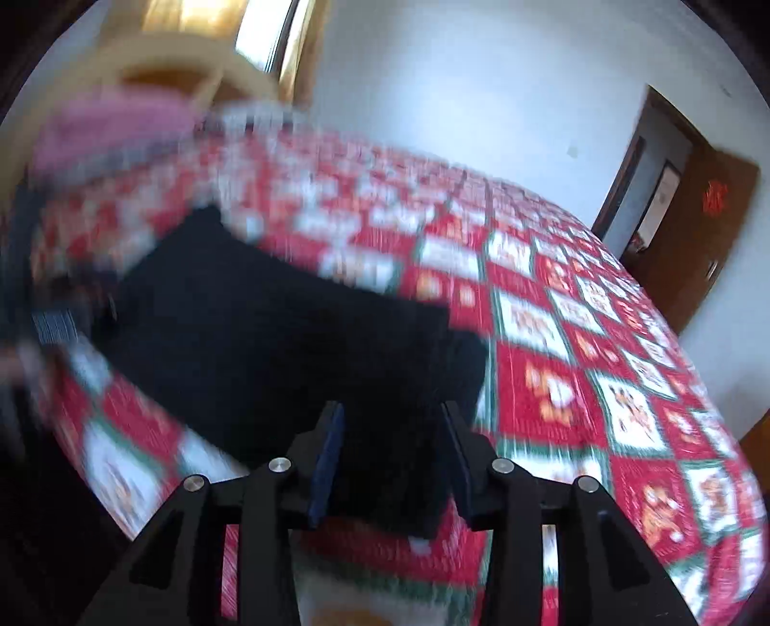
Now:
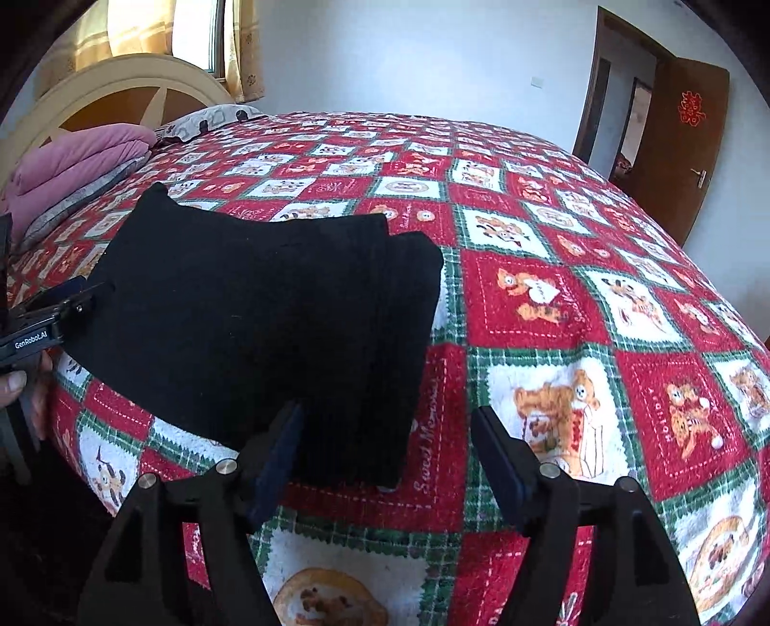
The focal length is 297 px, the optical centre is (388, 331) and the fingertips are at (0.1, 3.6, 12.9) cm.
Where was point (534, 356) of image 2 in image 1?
[549, 450]
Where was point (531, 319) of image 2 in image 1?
[550, 421]
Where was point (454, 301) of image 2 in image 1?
[490, 394]
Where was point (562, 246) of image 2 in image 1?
[579, 347]
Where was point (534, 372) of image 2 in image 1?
[547, 464]
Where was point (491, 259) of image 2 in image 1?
[521, 356]
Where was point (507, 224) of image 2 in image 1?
[536, 317]
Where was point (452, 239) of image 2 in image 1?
[490, 328]
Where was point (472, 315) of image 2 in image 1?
[503, 409]
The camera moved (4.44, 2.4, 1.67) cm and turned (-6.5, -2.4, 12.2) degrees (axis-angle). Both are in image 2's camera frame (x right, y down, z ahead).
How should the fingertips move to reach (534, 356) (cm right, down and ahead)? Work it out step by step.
Match in image 1: (549, 450)
Lens distortion: too large to triangulate
Depth by eye ~ 14.7 cm
Right of the camera ~ 8.0 cm
Down from the camera ~ 1.3 cm
From the fingertips = (right, down, depth) - fingertips = (8.0, 1.3, 14.7) - (0.1, 3.6, 12.9) = (7.9, -2.3, 1.8) cm
Between the fingers? no
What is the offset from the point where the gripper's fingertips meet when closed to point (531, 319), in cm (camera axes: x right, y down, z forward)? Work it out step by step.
Match in image 1: (550, 421)
Lens distortion: too large to triangulate
Depth by eye ~ 16.6 cm
Right of the camera ~ 8.8 cm
Down from the camera ~ -0.7 cm
From the fingertips = (right, down, depth) - fingertips = (8.8, -0.7, 16.6) - (0.1, 3.6, 12.9) = (8.7, -4.3, 3.7) cm
Between the fingers? no
